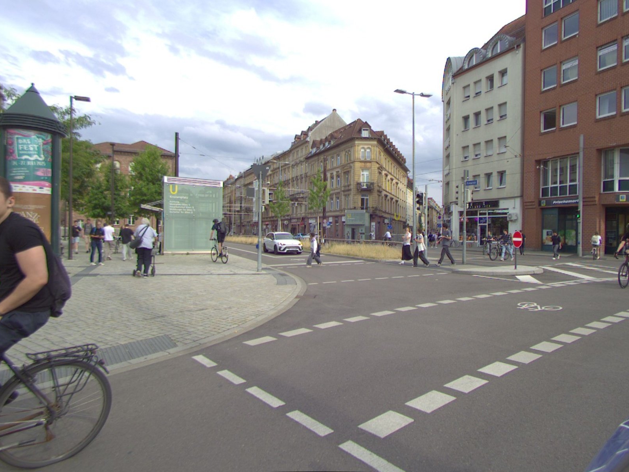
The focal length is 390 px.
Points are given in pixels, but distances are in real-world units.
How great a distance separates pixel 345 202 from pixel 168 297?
54.1 m

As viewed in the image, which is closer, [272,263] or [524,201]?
[272,263]

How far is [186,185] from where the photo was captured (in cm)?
2328

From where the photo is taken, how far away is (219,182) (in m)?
24.1

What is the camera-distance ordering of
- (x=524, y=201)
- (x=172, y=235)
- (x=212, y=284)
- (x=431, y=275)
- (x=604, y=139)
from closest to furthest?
(x=212, y=284) < (x=431, y=275) < (x=172, y=235) < (x=604, y=139) < (x=524, y=201)

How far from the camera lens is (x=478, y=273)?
13895mm

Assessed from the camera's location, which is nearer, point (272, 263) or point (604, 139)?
point (272, 263)

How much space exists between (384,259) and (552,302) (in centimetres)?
1115

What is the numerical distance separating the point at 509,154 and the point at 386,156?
110 ft

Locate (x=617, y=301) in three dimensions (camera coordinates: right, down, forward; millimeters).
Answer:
(6533, 1363, 8345)

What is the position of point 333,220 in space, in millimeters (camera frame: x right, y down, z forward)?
(3117, -2500, 65719)

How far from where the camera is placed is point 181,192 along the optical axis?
912 inches

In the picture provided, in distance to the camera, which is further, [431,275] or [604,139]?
[604,139]

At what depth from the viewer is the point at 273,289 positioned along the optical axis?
34.5ft

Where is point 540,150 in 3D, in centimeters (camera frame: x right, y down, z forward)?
(1826, -662, 3119)

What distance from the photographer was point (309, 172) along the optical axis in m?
75.2

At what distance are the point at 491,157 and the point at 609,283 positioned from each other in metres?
27.2

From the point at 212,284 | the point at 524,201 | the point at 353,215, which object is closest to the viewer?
the point at 212,284

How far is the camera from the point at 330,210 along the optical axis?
66.8 metres

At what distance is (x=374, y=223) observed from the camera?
58920mm

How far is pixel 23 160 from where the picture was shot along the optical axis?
11035mm

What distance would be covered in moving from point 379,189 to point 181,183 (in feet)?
135

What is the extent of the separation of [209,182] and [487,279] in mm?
17065
